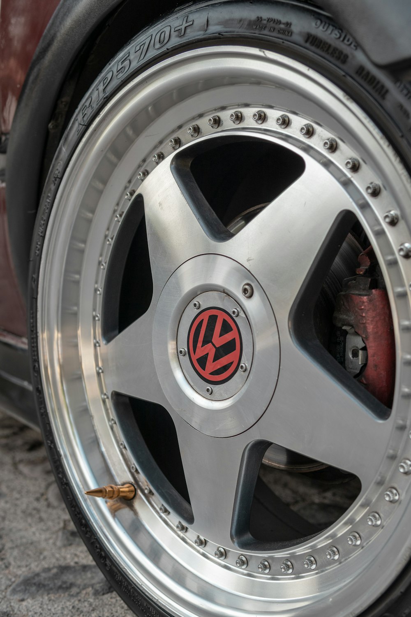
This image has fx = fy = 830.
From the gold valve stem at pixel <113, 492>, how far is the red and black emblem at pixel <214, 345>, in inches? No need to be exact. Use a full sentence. The distance separating the gold valve stem at pixel <113, 492> and the red and black emblem at pixel <214, 345> is roughly 7 in.
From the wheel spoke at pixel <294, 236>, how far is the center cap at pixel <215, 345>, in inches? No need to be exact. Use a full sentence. The distance separating the wheel spoke at pixel <294, 236> and the center cap at pixel <215, 345> is roughly 4 in.
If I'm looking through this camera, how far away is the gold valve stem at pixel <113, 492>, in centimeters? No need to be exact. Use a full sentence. The z-distance from the camera to the gold valve stem at pixel <113, 492> is 73 cm.
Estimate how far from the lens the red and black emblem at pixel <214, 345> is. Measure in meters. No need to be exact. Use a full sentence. The distance between the lens and the red and black emblem at pixel <214, 345> is 0.64 m.
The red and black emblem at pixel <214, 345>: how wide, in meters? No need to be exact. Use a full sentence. To grasp the red and black emblem at pixel <214, 345>, the gripper must open about 0.06 m.
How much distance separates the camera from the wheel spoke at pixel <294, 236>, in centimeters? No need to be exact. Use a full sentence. In this image, the depth of the wheel spoke at pixel <294, 236> is roughly 59 cm.
